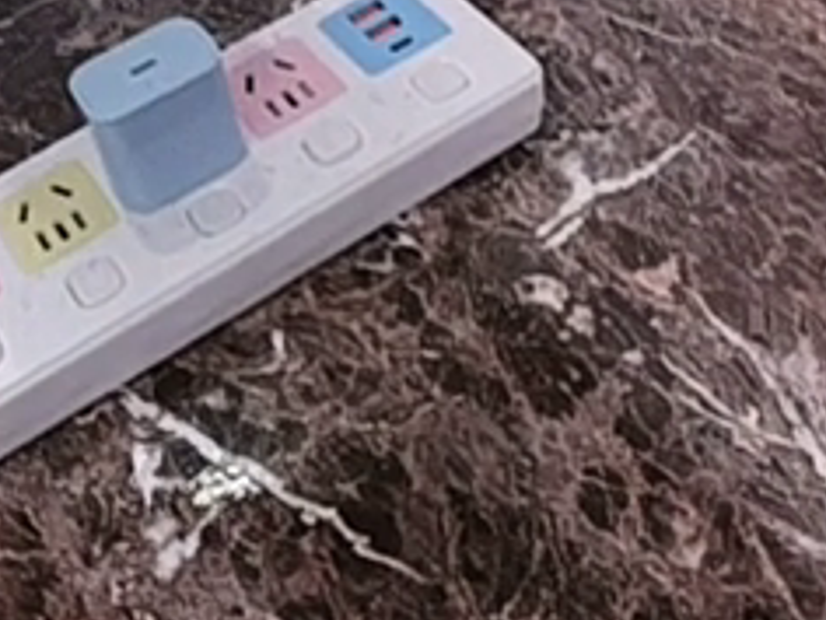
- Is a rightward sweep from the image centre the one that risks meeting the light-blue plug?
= no
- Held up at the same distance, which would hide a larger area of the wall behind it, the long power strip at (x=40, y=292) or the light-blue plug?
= the long power strip
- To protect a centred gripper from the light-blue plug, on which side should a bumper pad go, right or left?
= left
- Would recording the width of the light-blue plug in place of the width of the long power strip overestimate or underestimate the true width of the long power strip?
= underestimate
